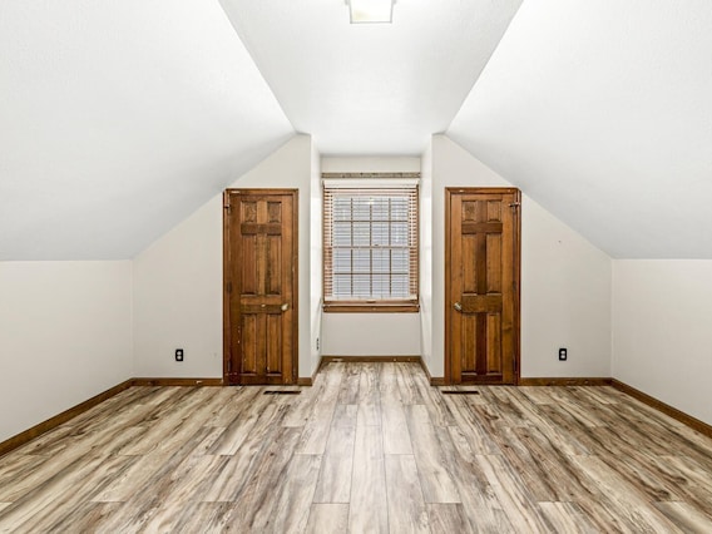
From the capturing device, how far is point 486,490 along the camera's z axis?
2403mm

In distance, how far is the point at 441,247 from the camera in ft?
14.7

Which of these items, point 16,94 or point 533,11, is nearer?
point 16,94

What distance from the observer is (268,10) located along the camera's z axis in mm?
2257

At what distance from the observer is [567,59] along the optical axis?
233 cm

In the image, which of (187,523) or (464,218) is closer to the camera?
(187,523)

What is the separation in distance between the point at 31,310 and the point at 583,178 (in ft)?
13.4

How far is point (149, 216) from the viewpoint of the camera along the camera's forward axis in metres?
3.90

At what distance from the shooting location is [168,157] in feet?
10.4

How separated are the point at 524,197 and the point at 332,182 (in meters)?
2.19

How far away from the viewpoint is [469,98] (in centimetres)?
348

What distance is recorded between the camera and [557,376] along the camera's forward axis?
447 centimetres

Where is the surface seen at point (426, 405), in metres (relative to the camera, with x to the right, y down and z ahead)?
(0.61, 1.19, 3.87)

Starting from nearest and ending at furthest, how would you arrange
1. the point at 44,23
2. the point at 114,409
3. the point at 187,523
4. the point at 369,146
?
the point at 44,23
the point at 187,523
the point at 114,409
the point at 369,146

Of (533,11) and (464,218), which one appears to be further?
(464,218)

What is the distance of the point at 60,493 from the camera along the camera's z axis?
2.47 metres

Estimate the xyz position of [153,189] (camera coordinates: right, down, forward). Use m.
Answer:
(-1.53, -0.58, 3.47)

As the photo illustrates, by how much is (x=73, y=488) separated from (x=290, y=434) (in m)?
1.30

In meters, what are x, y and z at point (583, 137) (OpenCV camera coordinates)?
(1.43, -0.82, 2.81)

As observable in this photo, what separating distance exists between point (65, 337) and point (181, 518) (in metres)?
2.14

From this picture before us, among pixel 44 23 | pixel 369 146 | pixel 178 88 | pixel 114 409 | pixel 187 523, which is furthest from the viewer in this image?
pixel 369 146

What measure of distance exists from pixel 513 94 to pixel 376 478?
8.44ft

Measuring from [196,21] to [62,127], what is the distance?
0.81 meters
